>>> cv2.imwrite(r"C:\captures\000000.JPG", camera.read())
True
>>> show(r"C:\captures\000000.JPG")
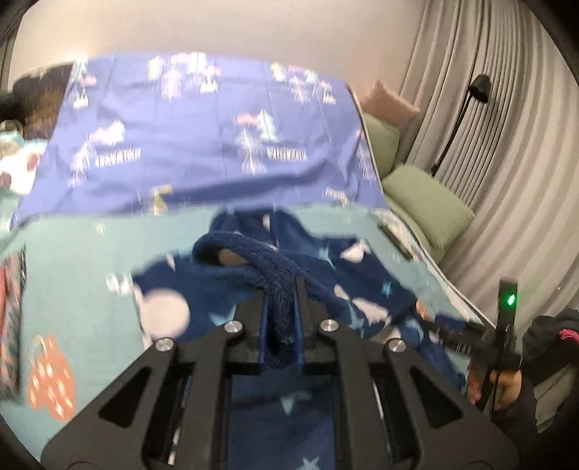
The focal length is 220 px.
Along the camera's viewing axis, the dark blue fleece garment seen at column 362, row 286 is 12 inches out.
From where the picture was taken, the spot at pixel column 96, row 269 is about 10 inches away.
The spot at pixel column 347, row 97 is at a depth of 41 inches.
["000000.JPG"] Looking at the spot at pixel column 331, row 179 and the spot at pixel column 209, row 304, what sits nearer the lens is the spot at pixel column 209, row 304.
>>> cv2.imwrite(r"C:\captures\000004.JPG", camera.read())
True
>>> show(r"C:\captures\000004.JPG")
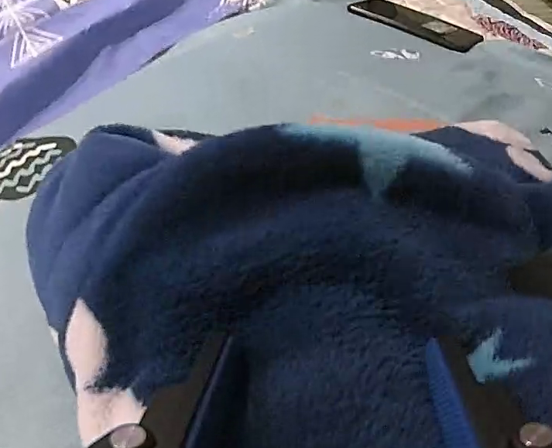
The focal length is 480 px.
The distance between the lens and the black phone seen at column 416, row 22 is 19 inches.
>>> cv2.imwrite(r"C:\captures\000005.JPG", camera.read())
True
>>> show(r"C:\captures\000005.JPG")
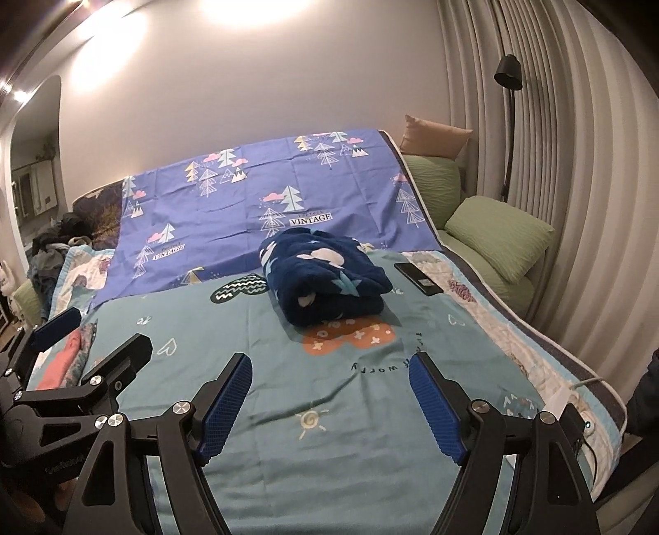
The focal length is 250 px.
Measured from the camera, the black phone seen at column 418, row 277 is 26 inches away.
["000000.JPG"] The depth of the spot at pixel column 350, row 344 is 3 inches.
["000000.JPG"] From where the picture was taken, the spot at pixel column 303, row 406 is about 7 inches away.
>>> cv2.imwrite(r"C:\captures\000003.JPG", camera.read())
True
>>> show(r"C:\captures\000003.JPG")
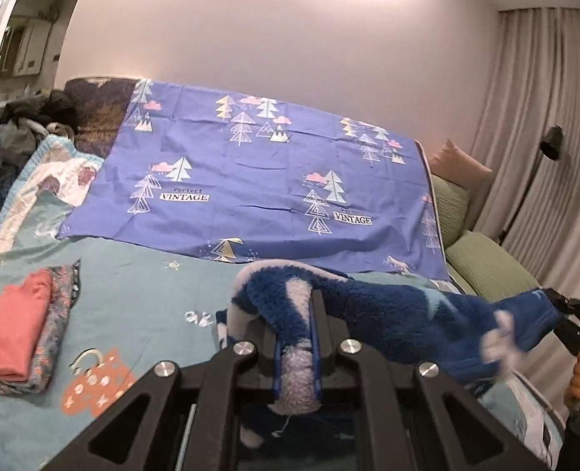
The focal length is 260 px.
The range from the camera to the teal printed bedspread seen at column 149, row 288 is 16 inches.
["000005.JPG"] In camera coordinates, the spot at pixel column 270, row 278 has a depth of 18 inches.
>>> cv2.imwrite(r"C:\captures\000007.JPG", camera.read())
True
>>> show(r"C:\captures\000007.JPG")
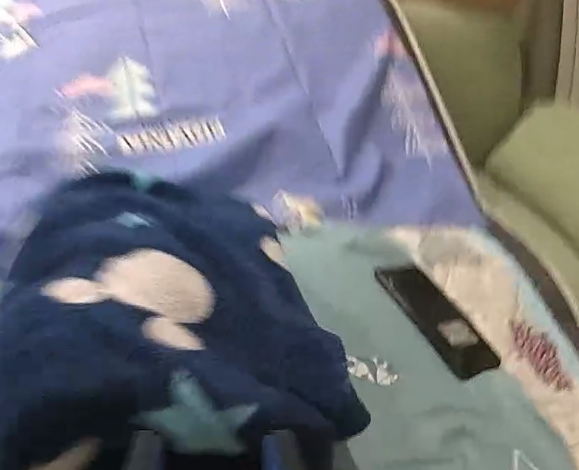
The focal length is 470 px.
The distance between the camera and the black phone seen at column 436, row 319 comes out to 18 inches.
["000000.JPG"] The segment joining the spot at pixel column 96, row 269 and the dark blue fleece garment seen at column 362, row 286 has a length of 16 inches.
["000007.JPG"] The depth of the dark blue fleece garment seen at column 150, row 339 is 7 inches.
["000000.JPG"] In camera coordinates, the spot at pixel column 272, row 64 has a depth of 35 inches.
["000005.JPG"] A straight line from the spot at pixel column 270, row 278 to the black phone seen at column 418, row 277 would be 16 inches long.
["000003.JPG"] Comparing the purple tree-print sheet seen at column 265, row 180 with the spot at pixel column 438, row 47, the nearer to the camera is the purple tree-print sheet seen at column 265, row 180.
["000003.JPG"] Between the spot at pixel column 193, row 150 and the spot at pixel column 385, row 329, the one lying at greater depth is the spot at pixel column 193, row 150.
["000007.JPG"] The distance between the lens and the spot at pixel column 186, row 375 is 7 inches.
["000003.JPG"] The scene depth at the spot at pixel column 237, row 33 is 36 inches.
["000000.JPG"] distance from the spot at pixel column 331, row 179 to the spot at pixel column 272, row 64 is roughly 27 inches
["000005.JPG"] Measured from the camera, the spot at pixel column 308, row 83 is 42 inches away.
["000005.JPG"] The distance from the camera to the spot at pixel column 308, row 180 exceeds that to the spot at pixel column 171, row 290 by 20 inches.
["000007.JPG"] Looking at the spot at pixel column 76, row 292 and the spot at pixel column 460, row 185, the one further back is the spot at pixel column 460, row 185.
